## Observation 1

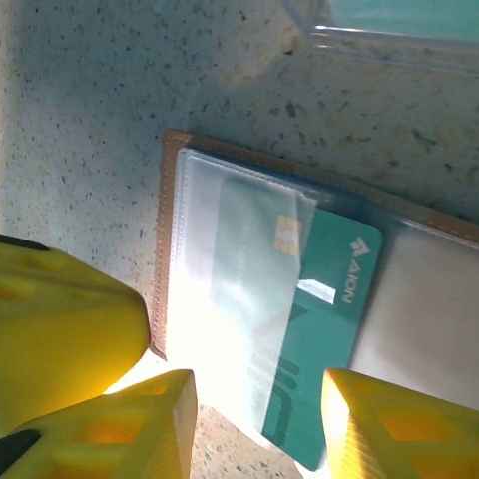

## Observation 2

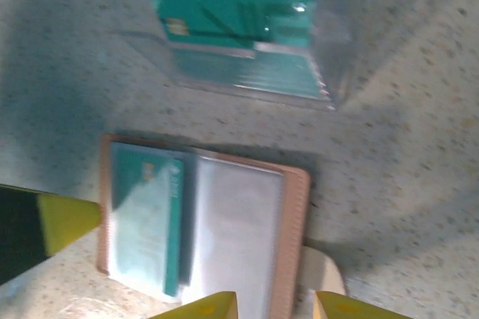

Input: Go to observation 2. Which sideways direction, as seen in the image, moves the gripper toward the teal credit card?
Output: left
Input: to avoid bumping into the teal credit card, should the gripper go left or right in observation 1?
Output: left
